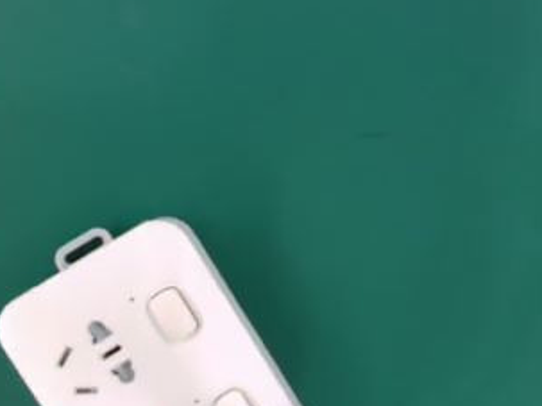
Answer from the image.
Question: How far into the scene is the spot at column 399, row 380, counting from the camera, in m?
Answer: ~0.311 meters

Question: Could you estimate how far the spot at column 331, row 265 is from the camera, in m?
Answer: ~0.310 meters

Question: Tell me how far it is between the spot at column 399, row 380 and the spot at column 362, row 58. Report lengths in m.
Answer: ~0.125 meters

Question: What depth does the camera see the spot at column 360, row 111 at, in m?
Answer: ~0.310 meters

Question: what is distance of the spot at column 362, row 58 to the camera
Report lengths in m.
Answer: ~0.310 meters

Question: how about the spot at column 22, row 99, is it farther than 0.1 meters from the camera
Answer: Yes

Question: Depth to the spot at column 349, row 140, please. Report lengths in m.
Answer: ~0.310 meters

